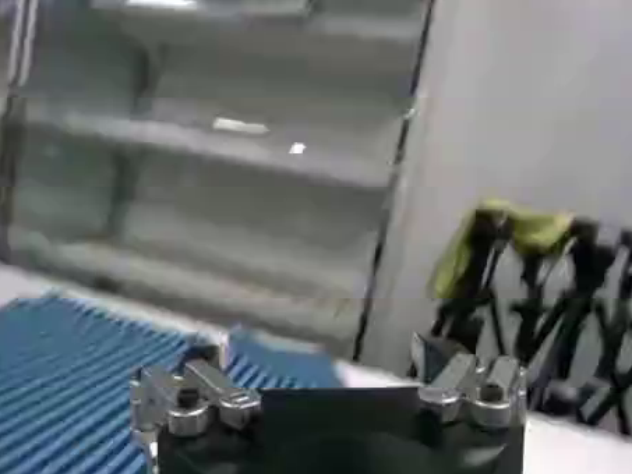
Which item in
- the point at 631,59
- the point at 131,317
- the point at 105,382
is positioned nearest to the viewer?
the point at 105,382

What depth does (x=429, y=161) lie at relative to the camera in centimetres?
114.8

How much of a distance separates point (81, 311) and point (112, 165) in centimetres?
87.6

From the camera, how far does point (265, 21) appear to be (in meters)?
1.138

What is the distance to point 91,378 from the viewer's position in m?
0.373

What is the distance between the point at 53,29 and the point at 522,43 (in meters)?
1.141

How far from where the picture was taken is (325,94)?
3.788ft

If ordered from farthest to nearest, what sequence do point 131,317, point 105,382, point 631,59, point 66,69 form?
1. point 66,69
2. point 631,59
3. point 131,317
4. point 105,382

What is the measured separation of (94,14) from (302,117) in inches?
24.90

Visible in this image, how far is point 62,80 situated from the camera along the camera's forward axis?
1194 mm

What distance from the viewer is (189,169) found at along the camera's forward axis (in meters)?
1.229

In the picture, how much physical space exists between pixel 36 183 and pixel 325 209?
765 millimetres

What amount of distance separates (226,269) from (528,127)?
0.817 m

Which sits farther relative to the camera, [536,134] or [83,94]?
[83,94]

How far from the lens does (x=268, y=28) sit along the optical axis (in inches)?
45.07

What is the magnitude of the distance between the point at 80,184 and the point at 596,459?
1304 mm

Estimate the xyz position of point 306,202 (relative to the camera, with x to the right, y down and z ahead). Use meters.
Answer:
(-0.025, -0.084, 1.161)

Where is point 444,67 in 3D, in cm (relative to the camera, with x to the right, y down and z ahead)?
(31.2, -41.1, 113.5)

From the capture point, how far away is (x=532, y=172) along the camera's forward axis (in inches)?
43.37

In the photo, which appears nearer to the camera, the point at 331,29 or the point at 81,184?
the point at 331,29

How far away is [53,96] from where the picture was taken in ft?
3.902

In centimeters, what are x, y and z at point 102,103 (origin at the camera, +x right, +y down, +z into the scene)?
(-59.0, -36.7, 127.9)

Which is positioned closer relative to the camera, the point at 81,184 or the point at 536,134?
the point at 536,134
